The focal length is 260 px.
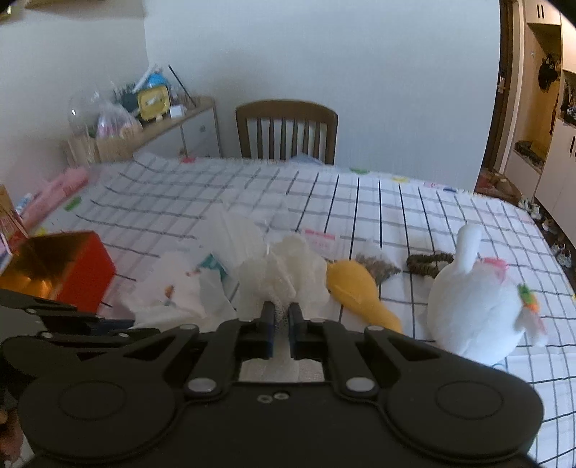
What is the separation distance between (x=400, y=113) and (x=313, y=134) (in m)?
0.397

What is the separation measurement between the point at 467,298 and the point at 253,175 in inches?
16.61

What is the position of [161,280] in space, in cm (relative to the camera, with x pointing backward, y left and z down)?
(-27.1, 13.2, 3.8)

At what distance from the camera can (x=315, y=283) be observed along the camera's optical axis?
0.161 metres

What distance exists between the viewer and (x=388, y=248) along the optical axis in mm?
328

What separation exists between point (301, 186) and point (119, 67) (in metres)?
1.074

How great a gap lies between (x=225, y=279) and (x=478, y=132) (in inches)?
49.38

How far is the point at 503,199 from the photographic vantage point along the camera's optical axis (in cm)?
182.9

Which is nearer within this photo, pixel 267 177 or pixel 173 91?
pixel 267 177

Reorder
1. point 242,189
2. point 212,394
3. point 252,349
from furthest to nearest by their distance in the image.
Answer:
point 242,189 > point 252,349 > point 212,394

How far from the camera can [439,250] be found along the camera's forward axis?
0.320 meters

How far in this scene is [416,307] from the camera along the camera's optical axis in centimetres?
25.6

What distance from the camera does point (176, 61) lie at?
0.981 metres

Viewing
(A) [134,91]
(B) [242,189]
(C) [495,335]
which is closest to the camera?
(C) [495,335]

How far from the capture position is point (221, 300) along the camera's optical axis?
0.277m

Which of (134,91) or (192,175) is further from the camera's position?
(134,91)

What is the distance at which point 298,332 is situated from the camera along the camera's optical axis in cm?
9.8

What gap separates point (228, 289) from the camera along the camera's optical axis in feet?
0.946

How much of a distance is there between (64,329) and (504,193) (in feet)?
9.700

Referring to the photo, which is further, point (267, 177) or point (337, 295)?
point (267, 177)

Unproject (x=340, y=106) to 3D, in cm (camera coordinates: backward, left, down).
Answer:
(-101.1, -24.7, -59.2)

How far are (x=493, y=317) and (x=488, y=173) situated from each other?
296.2 cm

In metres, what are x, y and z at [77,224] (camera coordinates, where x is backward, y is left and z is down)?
(-0.414, 0.401, -0.042)
